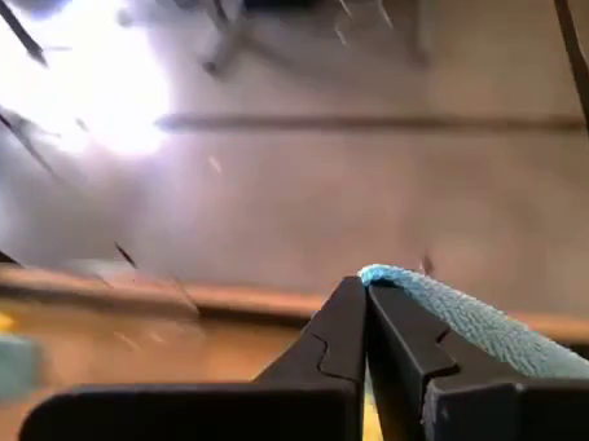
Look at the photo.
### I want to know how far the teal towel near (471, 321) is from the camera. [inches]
3.6in

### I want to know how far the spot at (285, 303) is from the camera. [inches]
19.2in

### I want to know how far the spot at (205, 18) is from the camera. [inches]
112.1in

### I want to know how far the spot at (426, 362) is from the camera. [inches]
2.4in

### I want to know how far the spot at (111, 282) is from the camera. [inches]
22.2in

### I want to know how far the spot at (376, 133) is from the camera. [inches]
74.6in

